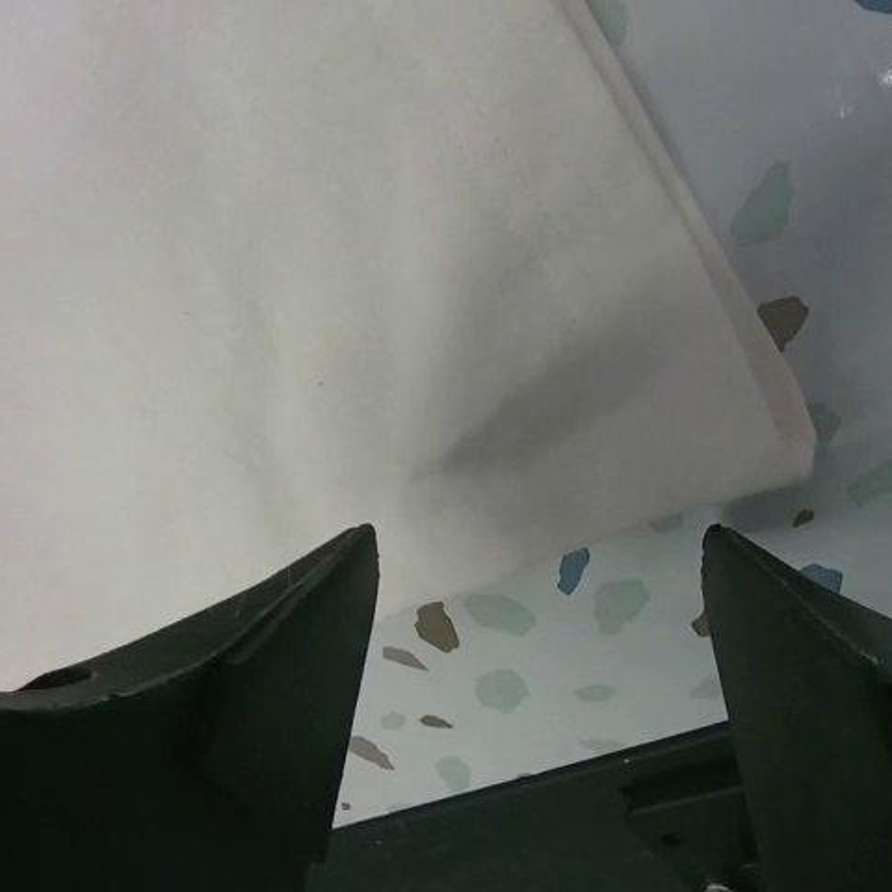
How far ahead of the fingertips, in the direction they point, is the taut white cloth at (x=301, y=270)? Give it in meters.
Answer:
0.036 metres
The taut white cloth is on the left or the right of the end effector?
Answer:
Left
